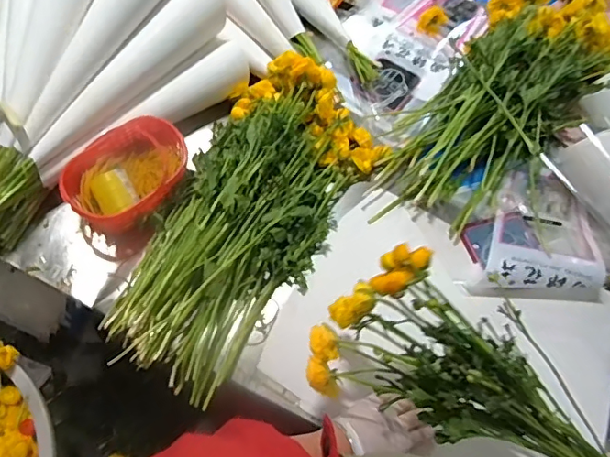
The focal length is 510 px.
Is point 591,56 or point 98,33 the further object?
point 591,56

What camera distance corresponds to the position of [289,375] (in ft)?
2.450

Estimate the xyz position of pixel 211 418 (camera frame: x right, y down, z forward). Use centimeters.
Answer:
(-27.0, 54.2, 143.9)

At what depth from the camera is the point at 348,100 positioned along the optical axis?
984mm

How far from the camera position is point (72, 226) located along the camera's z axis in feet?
2.677

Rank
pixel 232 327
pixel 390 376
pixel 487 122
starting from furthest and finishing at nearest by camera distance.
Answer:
pixel 487 122, pixel 232 327, pixel 390 376

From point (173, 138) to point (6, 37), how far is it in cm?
35.6

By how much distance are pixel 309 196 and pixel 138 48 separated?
0.381m

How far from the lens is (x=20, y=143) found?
29.60 inches

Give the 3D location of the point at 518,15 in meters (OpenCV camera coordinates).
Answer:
(0.384, -0.390, 0.982)

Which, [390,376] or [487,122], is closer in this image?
[390,376]

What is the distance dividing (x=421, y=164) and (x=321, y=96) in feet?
0.652

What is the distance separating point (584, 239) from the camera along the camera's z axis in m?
0.869

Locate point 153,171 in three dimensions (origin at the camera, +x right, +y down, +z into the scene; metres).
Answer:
(-0.253, -0.094, 0.825)

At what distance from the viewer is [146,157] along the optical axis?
2.746ft

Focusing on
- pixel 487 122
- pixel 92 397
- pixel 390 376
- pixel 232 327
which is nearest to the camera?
pixel 390 376

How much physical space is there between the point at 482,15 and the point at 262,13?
0.475 metres

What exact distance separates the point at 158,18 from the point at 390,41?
48.4 centimetres

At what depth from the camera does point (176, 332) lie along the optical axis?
28.82 inches

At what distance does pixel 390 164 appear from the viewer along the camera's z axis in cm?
88.1

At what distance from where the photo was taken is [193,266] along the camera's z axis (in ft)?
2.432

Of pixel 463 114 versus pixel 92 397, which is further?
pixel 92 397

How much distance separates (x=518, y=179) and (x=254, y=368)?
1.815ft
